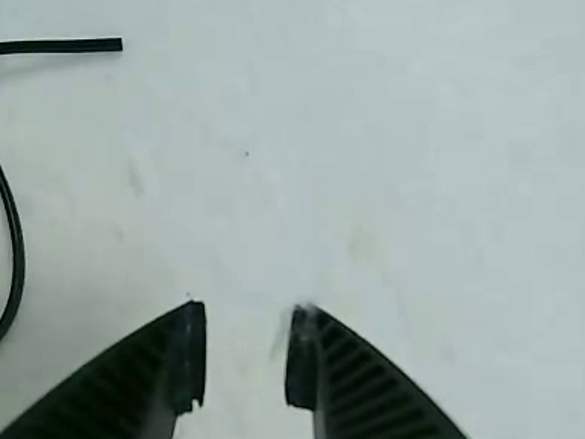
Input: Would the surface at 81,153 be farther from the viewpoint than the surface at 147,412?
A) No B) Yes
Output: B) Yes
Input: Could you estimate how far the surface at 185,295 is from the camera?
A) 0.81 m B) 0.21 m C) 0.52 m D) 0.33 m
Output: B) 0.21 m
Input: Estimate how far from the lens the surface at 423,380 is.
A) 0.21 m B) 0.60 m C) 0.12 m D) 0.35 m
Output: A) 0.21 m
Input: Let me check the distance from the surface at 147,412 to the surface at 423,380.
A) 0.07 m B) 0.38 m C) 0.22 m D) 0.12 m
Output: D) 0.12 m
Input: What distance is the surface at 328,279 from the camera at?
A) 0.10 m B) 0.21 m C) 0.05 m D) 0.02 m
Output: B) 0.21 m
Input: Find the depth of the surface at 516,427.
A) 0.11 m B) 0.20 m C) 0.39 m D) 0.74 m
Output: B) 0.20 m
